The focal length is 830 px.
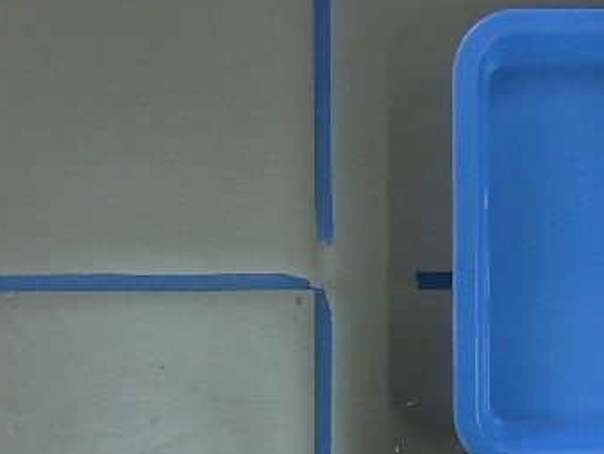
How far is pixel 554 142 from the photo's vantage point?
1.604 feet

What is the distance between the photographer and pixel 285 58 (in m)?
0.50

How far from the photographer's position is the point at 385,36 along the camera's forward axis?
49.6cm

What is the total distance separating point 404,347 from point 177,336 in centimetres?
13.7

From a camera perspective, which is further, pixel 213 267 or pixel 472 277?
pixel 213 267

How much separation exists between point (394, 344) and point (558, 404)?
4.21 inches

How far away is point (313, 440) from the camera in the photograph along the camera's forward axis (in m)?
0.50

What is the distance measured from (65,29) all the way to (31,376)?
0.21 m

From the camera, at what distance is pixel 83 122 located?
0.51 meters

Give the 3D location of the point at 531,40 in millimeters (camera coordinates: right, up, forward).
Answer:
(132, 107, 467)

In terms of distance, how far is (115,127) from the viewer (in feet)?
1.66

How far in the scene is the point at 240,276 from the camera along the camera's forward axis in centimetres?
50.3

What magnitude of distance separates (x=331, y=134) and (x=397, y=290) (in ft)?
0.34

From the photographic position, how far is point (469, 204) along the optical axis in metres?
0.46

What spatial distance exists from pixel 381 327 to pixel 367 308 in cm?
1.5

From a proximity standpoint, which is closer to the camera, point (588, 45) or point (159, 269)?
point (588, 45)

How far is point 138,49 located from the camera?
0.51 metres

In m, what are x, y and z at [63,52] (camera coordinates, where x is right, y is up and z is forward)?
(-0.141, 0.104, 0.508)

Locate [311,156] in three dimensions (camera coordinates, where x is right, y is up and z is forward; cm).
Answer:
(0.6, 4.3, 50.0)

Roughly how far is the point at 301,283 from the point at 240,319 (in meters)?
0.04

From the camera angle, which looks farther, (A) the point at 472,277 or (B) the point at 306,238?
(B) the point at 306,238
